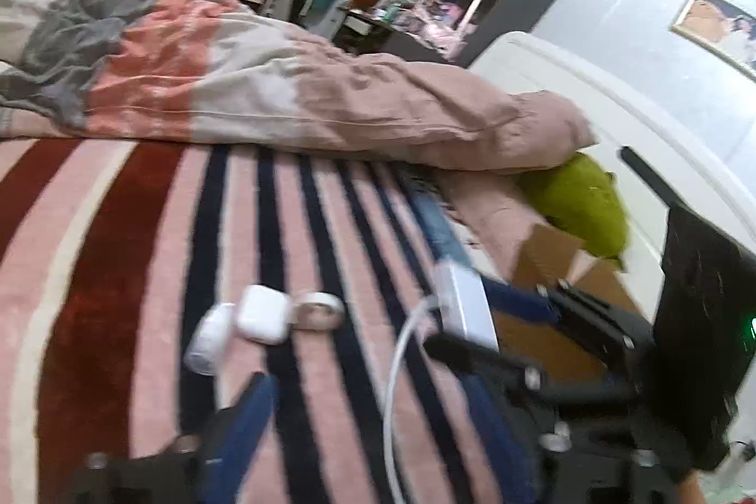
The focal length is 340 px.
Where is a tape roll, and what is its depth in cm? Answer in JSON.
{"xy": [315, 310], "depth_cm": 28.8}
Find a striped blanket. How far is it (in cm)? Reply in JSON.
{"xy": [138, 222], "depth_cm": 26.7}
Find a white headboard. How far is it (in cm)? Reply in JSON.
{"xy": [519, 63], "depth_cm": 106.8}
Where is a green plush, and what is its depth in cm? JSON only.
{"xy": [573, 194], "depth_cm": 67.5}
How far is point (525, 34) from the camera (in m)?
1.047
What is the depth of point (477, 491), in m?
0.265
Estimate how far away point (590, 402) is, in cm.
11.4
